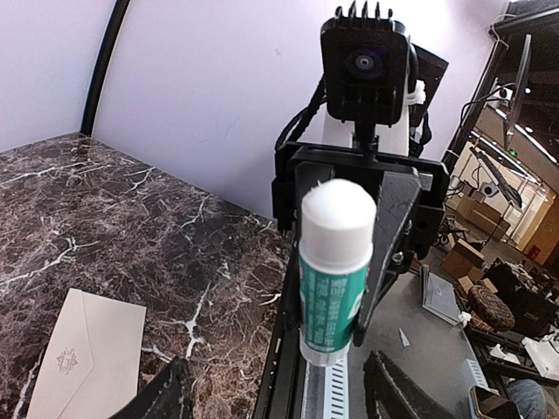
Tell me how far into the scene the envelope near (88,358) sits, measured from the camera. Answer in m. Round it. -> 0.26 metres.
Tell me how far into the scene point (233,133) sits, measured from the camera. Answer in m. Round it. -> 0.77 metres.
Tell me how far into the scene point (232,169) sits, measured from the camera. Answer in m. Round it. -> 0.80 metres.
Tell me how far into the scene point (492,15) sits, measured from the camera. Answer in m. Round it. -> 0.52 metres.
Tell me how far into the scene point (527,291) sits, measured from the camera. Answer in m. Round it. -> 2.32 metres.
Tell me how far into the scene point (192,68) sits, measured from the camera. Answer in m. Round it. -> 0.72 metres.
